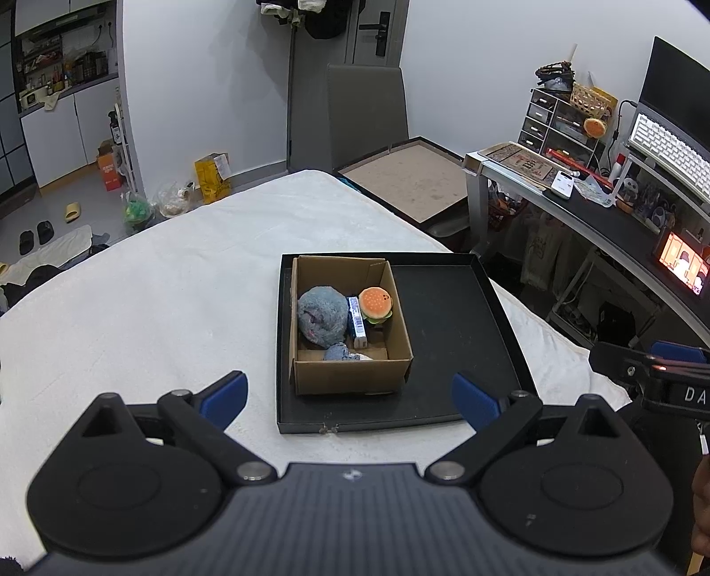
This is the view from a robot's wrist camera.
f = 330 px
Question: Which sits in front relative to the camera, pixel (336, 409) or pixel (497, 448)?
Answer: pixel (497, 448)

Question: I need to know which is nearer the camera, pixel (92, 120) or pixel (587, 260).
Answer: pixel (587, 260)

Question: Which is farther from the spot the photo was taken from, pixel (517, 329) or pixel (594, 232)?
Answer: pixel (517, 329)

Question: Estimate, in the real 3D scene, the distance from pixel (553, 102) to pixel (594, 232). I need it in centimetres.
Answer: 43.9 cm

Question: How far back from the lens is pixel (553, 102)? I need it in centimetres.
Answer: 64.4 cm

